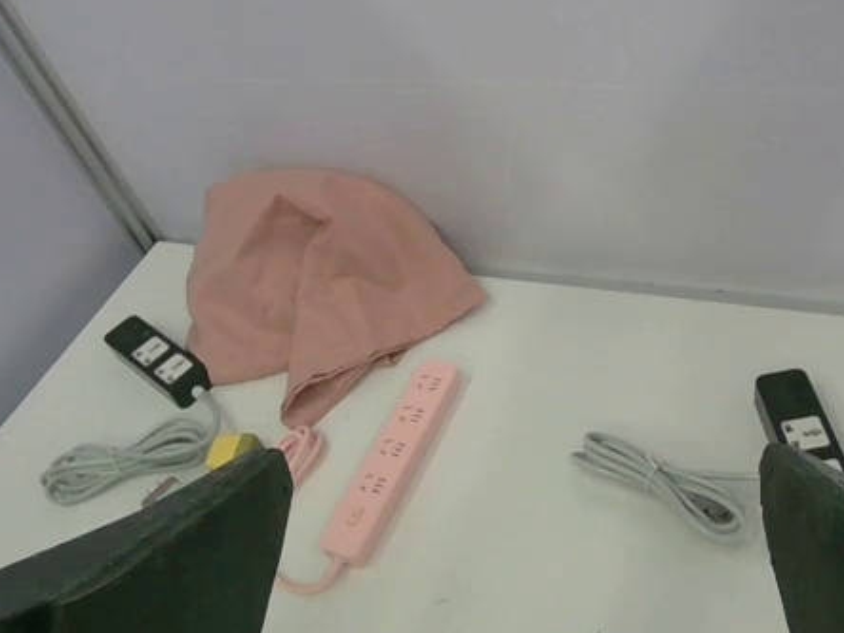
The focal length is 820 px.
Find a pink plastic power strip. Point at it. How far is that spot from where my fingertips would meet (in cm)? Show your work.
Where the fingertips would meet: pixel (519, 460), depth ≈ 15.0 cm
Pink plastic power strip: pixel (388, 468), depth ≈ 78.2 cm
Ahead = object depth − fingertip depth = 78.2 − 15.0 = 63.2 cm
Right of the fingertips ≈ -13.1 cm
Down from the fingertips ≈ 7.9 cm
Total distance = √(ahead² + right² + down²) = √(63.2² + (-13.1)² + 7.9²) = 65.0 cm
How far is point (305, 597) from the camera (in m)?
0.738
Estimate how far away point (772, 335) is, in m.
0.843
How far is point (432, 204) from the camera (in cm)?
94.7
